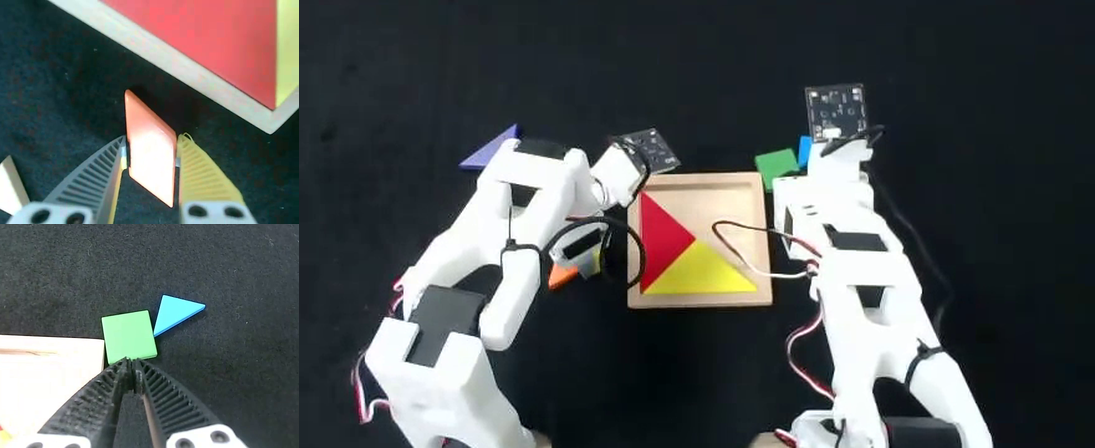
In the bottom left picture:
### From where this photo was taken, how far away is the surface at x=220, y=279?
Maybe 0.194 metres.

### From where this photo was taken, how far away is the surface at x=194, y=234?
Maybe 0.206 metres.

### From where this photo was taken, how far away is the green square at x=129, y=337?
Maybe 0.165 metres.

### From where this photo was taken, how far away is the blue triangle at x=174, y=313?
Maybe 0.174 metres.

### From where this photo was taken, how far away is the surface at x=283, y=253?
Maybe 0.206 metres.

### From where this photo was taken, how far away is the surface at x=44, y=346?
Maybe 0.162 metres.

